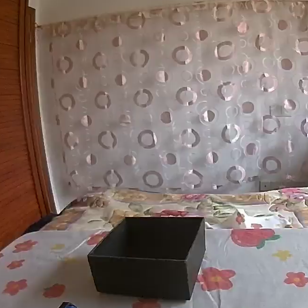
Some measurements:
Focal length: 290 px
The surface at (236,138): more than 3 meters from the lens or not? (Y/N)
N

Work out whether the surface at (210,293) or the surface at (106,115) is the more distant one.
surface at (106,115)

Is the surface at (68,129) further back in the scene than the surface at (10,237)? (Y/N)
Y

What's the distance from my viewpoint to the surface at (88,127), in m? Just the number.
2.28

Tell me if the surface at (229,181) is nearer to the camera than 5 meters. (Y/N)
Y

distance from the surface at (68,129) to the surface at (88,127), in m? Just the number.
0.18

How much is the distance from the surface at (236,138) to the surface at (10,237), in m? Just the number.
1.63

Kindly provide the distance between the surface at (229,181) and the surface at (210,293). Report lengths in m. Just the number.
1.90

